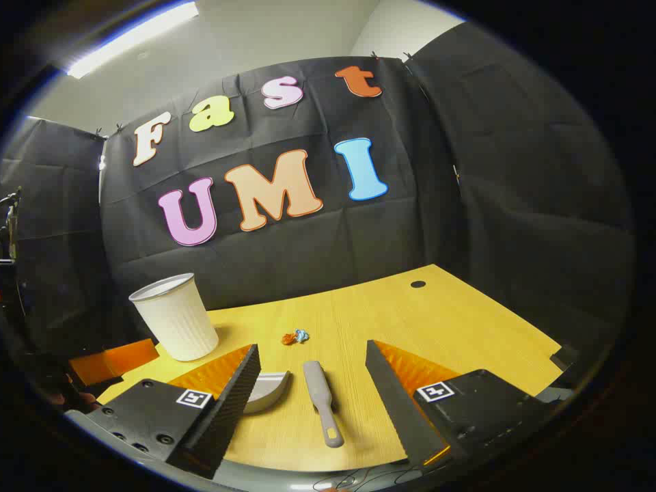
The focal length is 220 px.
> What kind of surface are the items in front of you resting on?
They are on a yellow wooden tabletop.
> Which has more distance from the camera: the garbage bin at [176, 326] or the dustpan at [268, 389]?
the garbage bin
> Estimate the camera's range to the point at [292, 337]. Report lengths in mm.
573mm
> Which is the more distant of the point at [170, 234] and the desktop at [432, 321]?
the point at [170, 234]
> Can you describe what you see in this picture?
Two gripper fingers reach over a yellow wooden table holding a white bin, a grey dustpan, a grey brush and small orange and blue scraps, with colourful letters on a black curtain behind.
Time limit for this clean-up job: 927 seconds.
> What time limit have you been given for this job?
The time limit is 927 seconds.
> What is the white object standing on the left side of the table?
A white bin
